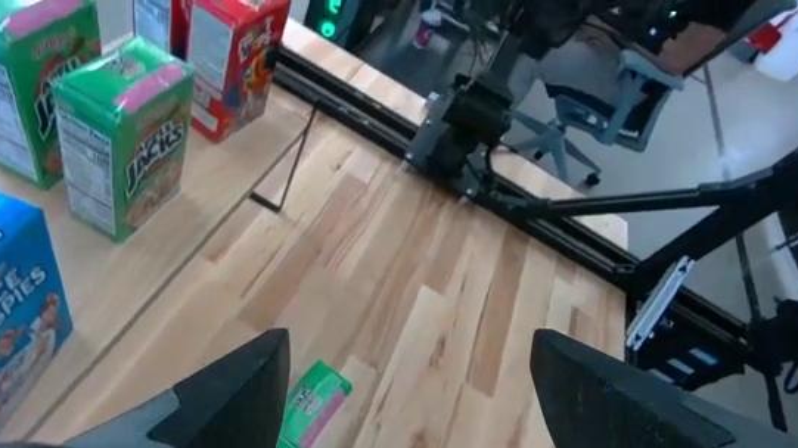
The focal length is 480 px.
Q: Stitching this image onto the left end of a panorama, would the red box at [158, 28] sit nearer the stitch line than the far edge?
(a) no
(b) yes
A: a
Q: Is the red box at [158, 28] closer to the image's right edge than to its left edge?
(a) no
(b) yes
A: a
